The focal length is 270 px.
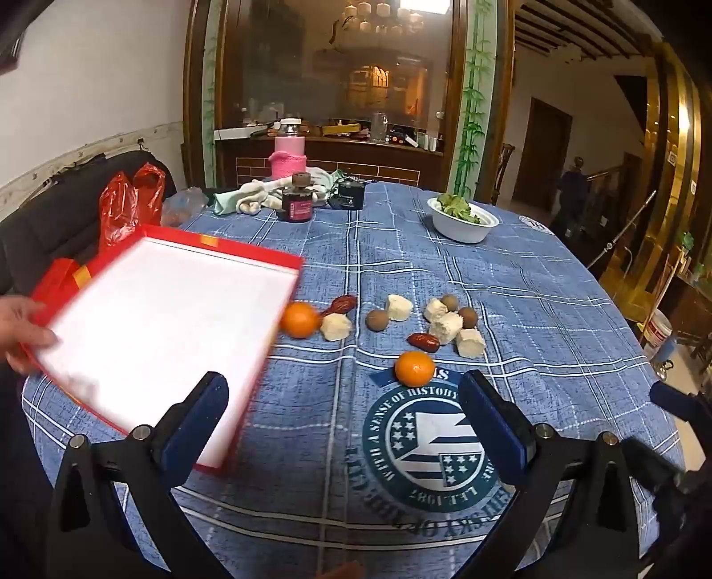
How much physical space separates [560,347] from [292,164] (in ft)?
1.942

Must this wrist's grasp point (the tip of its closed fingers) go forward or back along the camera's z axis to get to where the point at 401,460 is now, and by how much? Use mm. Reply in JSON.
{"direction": "forward", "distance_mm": 34}

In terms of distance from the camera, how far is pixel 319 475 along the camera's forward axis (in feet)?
0.490

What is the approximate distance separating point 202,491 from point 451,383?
0.727 ft

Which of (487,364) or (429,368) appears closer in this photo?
(429,368)

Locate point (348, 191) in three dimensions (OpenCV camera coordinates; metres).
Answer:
(0.011, -0.208, 0.542)

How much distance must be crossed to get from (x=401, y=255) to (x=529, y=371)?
0.246 metres

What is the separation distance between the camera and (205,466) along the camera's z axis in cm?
14.3

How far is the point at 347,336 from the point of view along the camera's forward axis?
0.854ft

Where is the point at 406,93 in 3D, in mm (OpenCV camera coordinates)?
(333, -1027, 1126)

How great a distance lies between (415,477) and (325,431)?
74mm

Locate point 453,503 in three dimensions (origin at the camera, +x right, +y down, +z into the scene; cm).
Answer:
(7.5, 14.4, 13.4)

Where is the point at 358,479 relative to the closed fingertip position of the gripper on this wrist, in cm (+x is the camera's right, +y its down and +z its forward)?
(1.1, 8.9, 2.1)

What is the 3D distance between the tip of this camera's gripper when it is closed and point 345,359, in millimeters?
114

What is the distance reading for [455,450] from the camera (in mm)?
173

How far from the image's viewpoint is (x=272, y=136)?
3.863 ft

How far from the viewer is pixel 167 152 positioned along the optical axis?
135.2cm

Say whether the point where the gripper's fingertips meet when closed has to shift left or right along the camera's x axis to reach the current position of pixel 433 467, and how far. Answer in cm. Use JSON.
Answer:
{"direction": "right", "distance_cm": 6.6}

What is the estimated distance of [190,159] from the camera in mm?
1384

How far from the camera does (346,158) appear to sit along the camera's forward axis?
120.3 cm

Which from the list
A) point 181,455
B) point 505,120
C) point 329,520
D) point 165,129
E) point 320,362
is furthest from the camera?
point 165,129

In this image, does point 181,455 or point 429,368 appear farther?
point 429,368

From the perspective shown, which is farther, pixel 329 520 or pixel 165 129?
pixel 165 129

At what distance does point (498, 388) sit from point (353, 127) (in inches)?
53.28

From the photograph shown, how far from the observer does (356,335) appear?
266 mm

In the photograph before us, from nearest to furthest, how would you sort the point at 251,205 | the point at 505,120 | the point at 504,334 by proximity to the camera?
1. the point at 504,334
2. the point at 251,205
3. the point at 505,120

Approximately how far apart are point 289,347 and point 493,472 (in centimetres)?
21.1
